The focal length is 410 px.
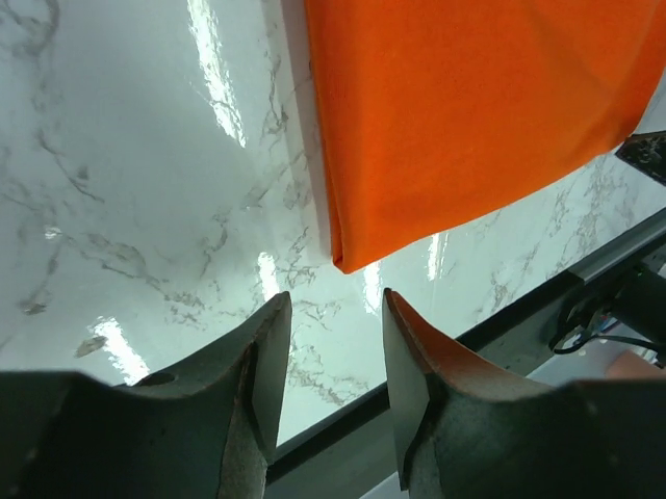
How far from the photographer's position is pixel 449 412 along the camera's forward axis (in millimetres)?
61

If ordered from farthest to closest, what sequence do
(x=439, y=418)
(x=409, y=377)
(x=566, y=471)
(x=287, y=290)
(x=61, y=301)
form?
(x=287, y=290) → (x=61, y=301) → (x=409, y=377) → (x=439, y=418) → (x=566, y=471)

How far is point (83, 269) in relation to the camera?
130mm

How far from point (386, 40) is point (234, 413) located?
119 mm

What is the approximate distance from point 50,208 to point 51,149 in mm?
18

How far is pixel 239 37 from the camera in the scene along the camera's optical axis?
0.389 feet

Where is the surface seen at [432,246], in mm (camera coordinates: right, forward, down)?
(52, 227, -3)

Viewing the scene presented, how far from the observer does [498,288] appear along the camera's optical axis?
0.302m

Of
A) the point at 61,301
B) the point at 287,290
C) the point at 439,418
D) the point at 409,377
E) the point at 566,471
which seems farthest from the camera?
the point at 287,290

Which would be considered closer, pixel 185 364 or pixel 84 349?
pixel 185 364

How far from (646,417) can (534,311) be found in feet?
1.215

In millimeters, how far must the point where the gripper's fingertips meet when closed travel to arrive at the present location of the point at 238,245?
43

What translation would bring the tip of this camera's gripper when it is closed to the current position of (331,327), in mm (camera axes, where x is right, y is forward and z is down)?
(-2, 67, 22)

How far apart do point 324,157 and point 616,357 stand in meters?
0.733

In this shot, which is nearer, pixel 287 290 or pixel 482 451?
pixel 482 451

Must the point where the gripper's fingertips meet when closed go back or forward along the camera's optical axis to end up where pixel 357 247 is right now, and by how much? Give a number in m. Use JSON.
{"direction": "forward", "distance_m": 0.029}

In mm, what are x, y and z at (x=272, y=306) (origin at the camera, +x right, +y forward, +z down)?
(-21, 129, 17)

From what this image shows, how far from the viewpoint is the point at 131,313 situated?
0.148 meters

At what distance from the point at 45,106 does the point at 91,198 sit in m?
0.027

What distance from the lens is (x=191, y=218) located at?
0.141 metres

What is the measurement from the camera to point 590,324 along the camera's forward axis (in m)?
0.438

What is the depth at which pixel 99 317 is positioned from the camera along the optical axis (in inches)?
5.57

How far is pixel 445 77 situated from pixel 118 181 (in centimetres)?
12.0

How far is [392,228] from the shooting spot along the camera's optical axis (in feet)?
0.602

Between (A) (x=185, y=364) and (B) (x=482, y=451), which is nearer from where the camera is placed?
(B) (x=482, y=451)

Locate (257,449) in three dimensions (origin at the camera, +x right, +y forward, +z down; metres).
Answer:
(-0.019, 0.093, 0.046)

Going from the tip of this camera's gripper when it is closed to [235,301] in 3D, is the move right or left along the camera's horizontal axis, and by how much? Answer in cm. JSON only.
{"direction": "left", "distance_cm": 4.2}
